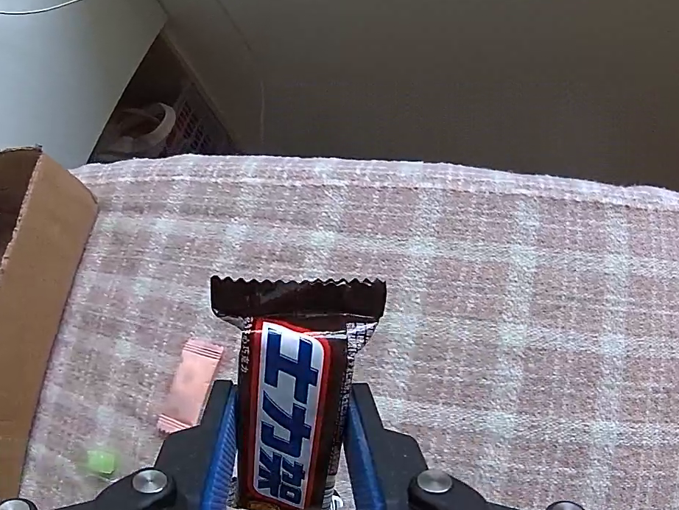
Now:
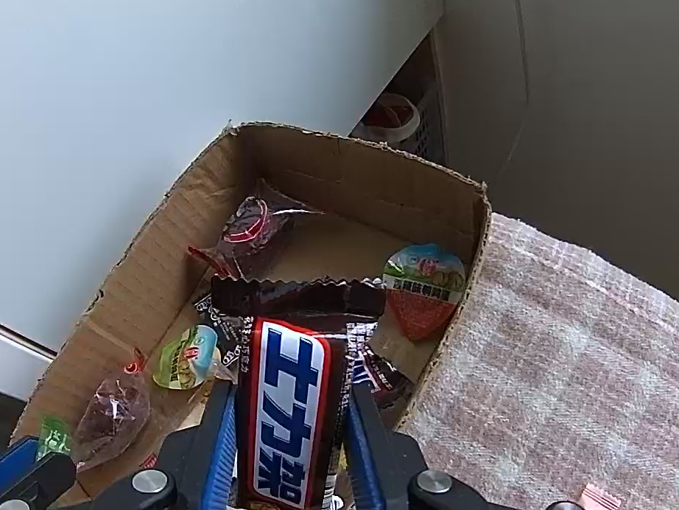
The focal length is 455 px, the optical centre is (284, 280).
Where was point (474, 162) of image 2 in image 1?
[255, 135]
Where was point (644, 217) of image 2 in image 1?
[418, 119]
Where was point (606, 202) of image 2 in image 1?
[376, 121]
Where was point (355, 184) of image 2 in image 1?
[9, 184]
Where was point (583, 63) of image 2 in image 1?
[286, 6]
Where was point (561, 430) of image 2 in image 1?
[158, 303]
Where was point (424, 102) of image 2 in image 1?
[181, 100]
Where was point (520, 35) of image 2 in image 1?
[225, 7]
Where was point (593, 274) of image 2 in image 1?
[183, 170]
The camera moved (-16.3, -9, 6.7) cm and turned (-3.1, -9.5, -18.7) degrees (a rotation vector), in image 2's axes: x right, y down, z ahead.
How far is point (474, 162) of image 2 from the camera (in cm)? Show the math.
In image 1: (255, 135)
Lens distortion: too large to triangulate
Depth: about 74.9 cm
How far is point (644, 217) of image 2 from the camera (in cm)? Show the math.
In image 1: (418, 119)
Lens distortion: too large to triangulate
Depth: about 52.6 cm
